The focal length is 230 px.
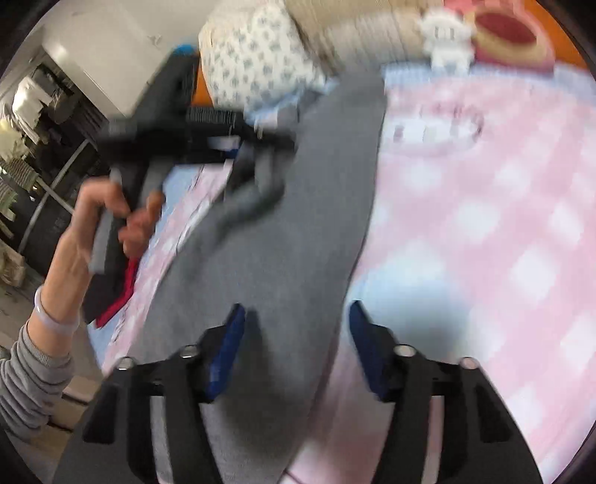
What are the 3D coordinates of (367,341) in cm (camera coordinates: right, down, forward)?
(2.9, 3.8, 8.5)

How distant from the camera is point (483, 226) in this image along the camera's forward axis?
5.04 inches

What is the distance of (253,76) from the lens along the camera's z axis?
562 millimetres

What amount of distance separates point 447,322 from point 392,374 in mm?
78

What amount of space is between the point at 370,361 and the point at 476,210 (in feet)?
0.482

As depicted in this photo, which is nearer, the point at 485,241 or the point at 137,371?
the point at 137,371

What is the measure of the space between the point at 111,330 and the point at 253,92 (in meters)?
0.828

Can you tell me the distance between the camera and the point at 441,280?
0.129 m

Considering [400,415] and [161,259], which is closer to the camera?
[400,415]

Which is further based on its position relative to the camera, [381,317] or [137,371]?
[381,317]

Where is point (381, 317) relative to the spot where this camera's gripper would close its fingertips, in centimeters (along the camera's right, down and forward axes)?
(5.5, 0.9, 0.9)

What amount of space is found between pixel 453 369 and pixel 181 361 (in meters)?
0.099

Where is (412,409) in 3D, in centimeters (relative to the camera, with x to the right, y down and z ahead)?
(3.1, 4.3, 4.4)

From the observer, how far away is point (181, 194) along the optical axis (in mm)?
603

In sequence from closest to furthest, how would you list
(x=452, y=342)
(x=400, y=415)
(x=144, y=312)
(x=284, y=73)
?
(x=400, y=415), (x=452, y=342), (x=144, y=312), (x=284, y=73)

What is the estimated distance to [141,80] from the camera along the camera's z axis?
100.5cm

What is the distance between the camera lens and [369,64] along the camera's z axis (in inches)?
17.06

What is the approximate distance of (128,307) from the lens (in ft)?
1.411

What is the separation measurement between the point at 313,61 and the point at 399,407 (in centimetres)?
73.9

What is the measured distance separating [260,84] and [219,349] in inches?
29.76

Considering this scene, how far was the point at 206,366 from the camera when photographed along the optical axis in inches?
2.75

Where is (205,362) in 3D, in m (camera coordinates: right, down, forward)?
(-0.034, 0.042, 0.072)

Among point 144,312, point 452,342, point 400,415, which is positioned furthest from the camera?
point 144,312

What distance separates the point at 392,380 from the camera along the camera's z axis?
0.062 metres

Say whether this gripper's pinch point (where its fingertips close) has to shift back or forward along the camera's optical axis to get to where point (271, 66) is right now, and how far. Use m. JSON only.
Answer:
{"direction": "forward", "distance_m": 0.399}

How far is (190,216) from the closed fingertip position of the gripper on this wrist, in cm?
42.0

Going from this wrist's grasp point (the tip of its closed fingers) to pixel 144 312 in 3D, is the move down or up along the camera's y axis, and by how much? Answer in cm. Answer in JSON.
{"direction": "down", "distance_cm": 9.2}
